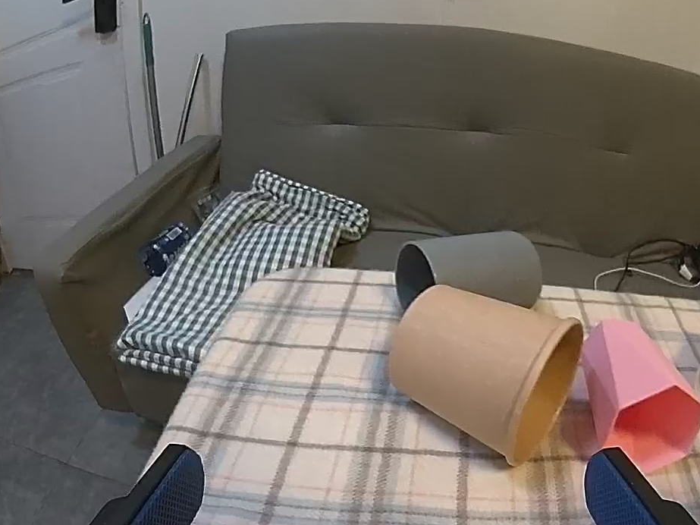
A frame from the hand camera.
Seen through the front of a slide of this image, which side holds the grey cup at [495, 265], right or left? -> Right
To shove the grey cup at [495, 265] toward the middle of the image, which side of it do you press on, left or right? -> Right
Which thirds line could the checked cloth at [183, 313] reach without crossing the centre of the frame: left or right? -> Left
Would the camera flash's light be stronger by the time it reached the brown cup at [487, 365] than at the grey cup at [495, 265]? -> Yes
